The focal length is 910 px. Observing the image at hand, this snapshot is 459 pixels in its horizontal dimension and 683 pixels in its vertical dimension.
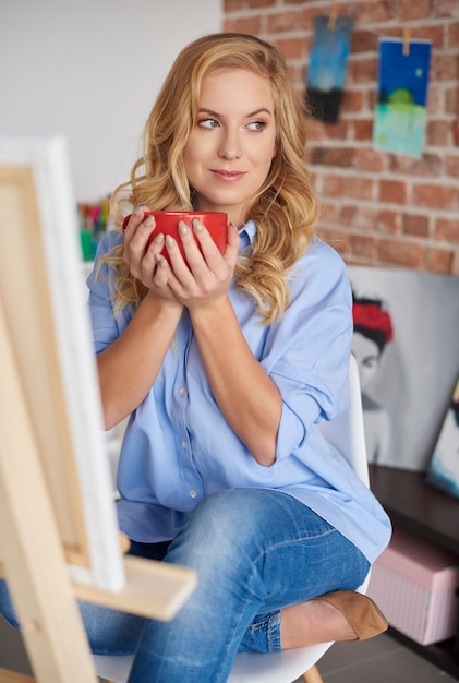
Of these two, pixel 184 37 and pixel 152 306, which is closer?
pixel 152 306

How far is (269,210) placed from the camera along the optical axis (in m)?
1.47

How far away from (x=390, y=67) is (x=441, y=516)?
1.18 m

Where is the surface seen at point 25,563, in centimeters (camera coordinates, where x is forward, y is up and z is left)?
(79, -19, 18)

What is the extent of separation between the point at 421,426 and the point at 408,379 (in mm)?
121

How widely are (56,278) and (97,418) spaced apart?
0.42 ft

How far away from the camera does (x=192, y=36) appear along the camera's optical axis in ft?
10.0

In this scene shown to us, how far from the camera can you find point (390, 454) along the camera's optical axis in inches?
91.2

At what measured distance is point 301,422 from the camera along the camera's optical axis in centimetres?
129

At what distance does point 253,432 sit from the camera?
1260mm

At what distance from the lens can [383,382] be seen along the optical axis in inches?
90.7

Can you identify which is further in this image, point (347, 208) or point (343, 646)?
point (347, 208)

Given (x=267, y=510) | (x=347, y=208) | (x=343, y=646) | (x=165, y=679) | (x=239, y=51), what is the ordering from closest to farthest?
(x=165, y=679) → (x=267, y=510) → (x=239, y=51) → (x=343, y=646) → (x=347, y=208)

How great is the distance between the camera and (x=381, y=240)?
100.0 inches

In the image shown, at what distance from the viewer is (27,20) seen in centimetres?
266

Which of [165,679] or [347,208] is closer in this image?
[165,679]

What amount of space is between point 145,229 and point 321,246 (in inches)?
15.4

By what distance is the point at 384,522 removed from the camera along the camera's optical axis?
1426mm

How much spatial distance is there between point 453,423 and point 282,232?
3.06 ft

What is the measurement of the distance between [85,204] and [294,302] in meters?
1.60

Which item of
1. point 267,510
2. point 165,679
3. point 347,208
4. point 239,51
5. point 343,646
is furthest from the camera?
point 347,208

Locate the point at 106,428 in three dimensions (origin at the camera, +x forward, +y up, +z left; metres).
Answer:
(1.42, -0.14, 0.19)

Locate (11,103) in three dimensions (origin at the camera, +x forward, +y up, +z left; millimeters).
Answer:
(2674, 701, 642)
